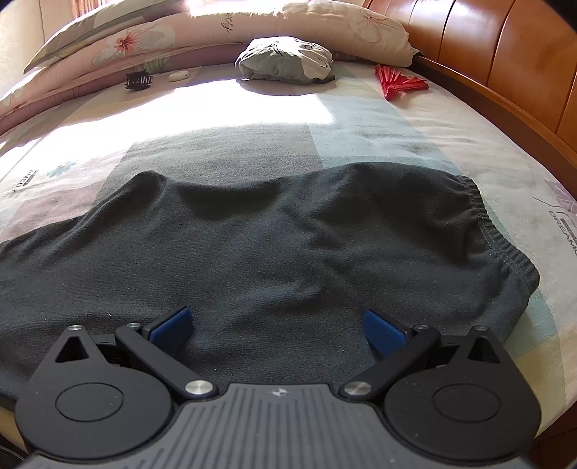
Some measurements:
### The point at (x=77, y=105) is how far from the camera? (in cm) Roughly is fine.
Roughly 57 centimeters from the viewpoint.

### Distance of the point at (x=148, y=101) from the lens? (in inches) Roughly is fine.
Maybe 18 inches.

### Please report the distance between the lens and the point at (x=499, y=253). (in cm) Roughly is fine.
15 centimeters, roughly.

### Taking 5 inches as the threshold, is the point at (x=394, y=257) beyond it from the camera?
yep

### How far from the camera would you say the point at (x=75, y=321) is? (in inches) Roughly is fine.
Looks like 5 inches.

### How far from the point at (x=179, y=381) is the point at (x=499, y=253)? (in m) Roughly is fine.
I'd say 0.21 meters.

